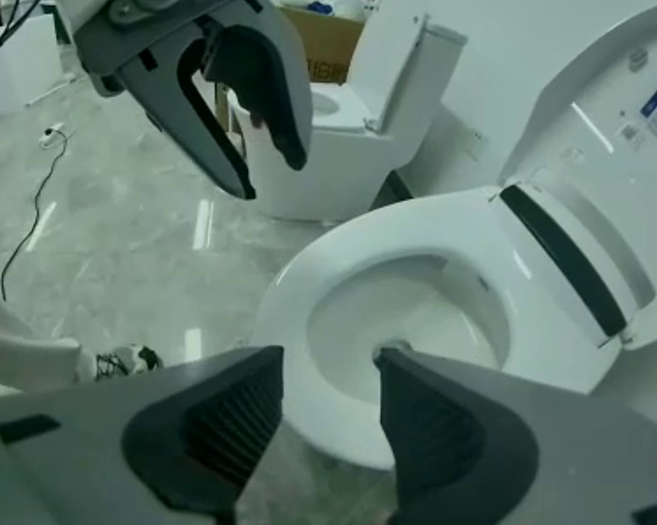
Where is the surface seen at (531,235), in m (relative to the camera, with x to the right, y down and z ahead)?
(0.325, -0.035, 0.365)

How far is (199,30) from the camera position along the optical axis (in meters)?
0.10

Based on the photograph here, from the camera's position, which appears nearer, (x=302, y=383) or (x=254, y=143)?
(x=302, y=383)

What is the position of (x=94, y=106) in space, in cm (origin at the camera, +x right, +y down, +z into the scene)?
(-141.1, -87.1, 110.3)

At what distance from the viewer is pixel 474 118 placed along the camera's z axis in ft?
2.25

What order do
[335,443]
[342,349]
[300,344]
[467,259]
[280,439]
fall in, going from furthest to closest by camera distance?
[280,439] > [342,349] > [467,259] > [300,344] > [335,443]

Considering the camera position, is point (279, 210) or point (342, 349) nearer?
point (342, 349)

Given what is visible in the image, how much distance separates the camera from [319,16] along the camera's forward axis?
0.77m

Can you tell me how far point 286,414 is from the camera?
0.25 meters

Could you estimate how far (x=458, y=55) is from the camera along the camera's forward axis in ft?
1.67

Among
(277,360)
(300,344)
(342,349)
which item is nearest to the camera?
(277,360)

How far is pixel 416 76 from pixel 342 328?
62.4 cm

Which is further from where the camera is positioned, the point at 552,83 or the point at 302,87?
the point at 552,83

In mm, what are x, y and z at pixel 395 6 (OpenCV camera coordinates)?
(193, -719, 535)

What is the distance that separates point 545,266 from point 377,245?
0.867ft

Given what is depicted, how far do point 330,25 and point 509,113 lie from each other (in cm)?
76.1

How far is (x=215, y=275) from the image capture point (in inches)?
29.27

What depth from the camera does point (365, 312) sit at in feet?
1.66

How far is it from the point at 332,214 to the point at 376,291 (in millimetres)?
497

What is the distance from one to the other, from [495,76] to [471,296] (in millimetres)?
635

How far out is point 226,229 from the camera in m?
0.84

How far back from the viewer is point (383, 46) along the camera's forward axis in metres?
0.60

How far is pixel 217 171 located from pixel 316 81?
43.04 inches
